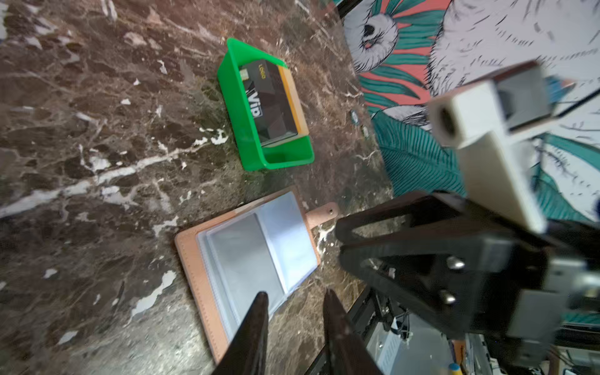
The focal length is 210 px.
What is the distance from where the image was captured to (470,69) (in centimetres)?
56.2

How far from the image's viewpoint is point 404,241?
12.6 centimetres

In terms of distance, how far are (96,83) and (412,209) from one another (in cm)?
25.2

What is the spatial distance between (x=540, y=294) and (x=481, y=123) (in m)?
0.084

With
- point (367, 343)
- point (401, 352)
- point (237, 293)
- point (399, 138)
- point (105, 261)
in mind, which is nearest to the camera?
point (105, 261)

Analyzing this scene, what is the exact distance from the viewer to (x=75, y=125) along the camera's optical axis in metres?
0.138

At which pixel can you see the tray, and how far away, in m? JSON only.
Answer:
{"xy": [241, 130], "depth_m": 0.219}

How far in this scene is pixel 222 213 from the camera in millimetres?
200

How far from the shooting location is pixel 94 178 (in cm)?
13.9

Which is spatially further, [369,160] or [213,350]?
[369,160]

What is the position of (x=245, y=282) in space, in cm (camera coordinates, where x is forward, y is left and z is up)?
(18.9, 4.4, -8.5)

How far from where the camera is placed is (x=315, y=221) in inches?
11.76

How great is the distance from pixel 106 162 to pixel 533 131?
0.261 m

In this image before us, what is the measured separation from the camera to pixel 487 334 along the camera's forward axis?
0.121 m

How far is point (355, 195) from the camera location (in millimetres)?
432

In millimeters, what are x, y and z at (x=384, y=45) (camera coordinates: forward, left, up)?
(686, -297, 414)

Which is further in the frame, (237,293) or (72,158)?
(237,293)

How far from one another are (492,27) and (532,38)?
86 mm
